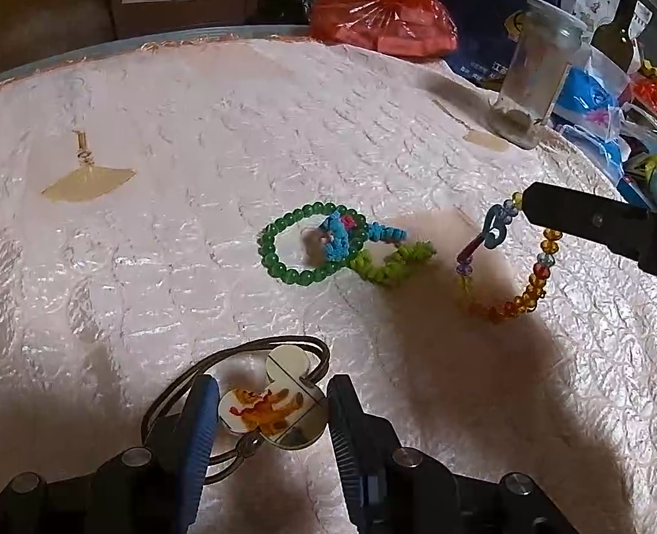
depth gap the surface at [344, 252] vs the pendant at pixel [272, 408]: 83mm
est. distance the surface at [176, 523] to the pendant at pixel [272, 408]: 59mm
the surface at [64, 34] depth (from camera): 634mm
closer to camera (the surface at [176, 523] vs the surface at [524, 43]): The surface at [176, 523]
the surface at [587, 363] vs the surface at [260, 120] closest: The surface at [587, 363]
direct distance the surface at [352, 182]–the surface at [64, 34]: 905mm
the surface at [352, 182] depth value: 270mm
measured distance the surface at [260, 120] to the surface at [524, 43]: 302mm
